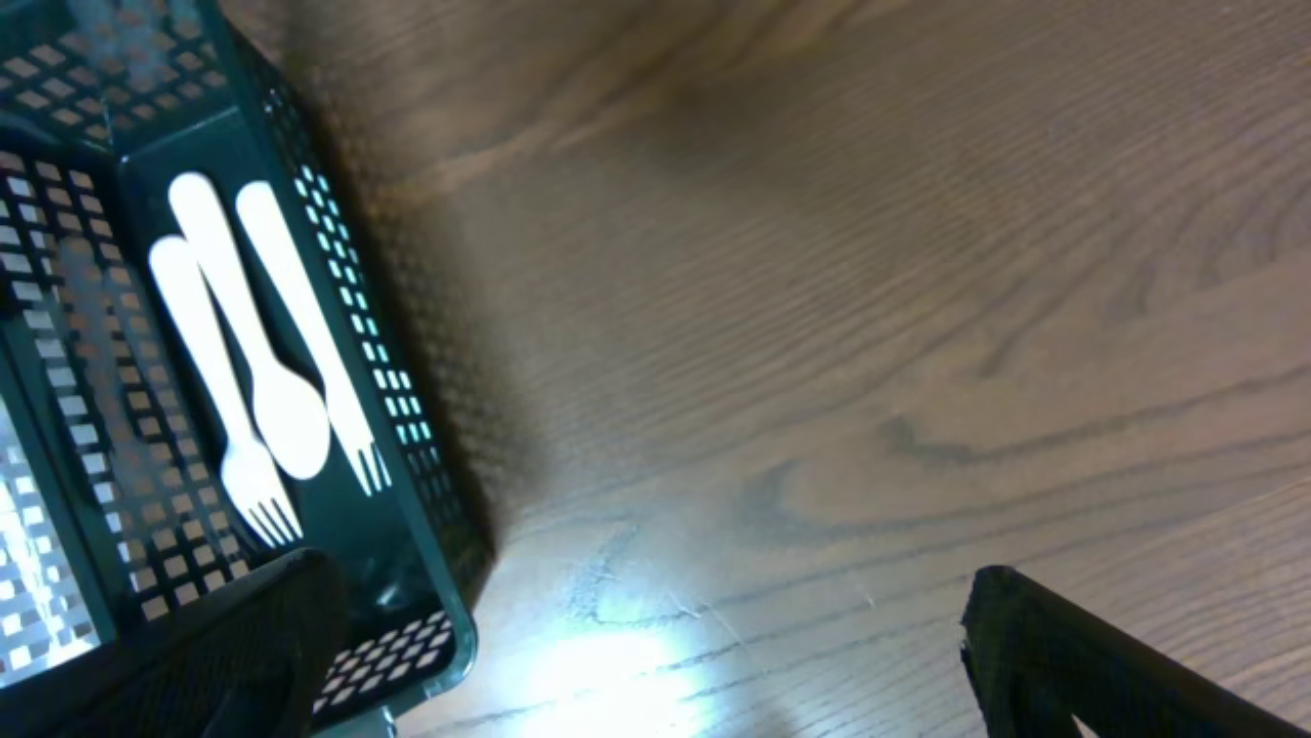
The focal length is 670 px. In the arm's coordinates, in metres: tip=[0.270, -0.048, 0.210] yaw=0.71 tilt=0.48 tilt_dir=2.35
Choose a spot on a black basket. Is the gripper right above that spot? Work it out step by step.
Black basket: at (144, 101)
Going straight down, the gripper lands at: (669, 461)
Gap right in the picture ~ -0.239 m
Gap up in the picture ~ 0.163 m
Picture right, in the arm's axes = (cos(yaw), sin(yaw)) = (cos(0.71), sin(0.71)) = (0.758, 0.652)
Picture up, in the arm's axes = (-sin(yaw), cos(yaw)) = (-0.652, 0.758)
Move = gap right * picture right + gap up * picture up = -0.239 * (0.758, 0.652) + 0.163 * (-0.652, 0.758) = (-0.287, -0.032) m
Target = tip + move = (0.270, -0.048) + (-0.287, -0.032) = (-0.017, -0.080) m
Distance to move = sqrt((-0.287)**2 + (-0.032)**2) = 0.289 m
Lined up (within 0.02 m)? 0.289 >= 0.02, so no
